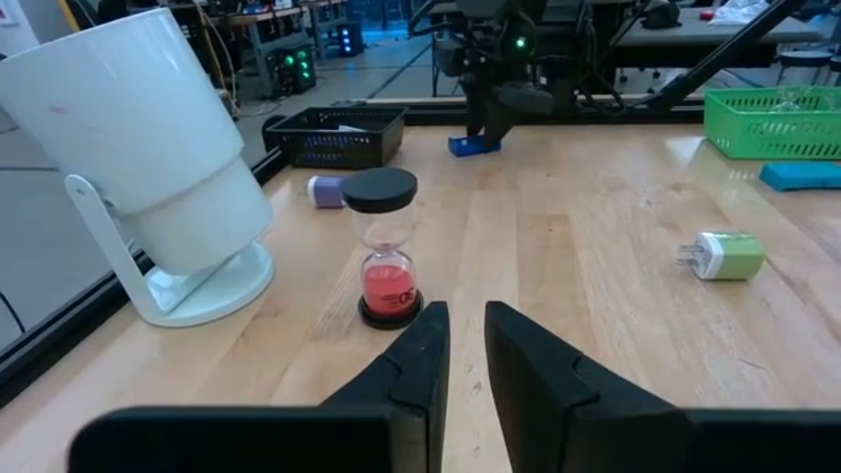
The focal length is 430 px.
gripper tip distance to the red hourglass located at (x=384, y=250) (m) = 0.160
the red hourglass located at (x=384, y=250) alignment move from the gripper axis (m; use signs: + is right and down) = (-0.035, 0.040)
